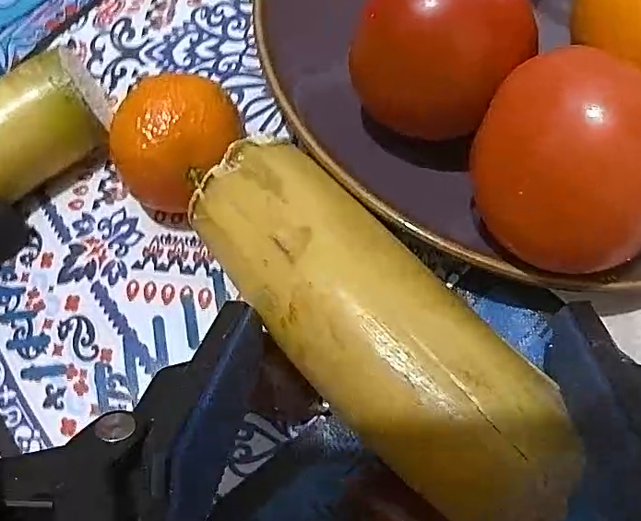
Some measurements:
Where in the image can you see a yellow stalk? (x=384, y=332)
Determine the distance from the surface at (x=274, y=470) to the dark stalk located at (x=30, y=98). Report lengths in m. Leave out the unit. No dark stalk in this image
What distance is the surface at (x=165, y=155) from the camera at (m)? Leave out the unit. 0.134
Where along the depth axis is the surface at (x=524, y=438), counting from the camera (m)? Leave out the unit. 0.096
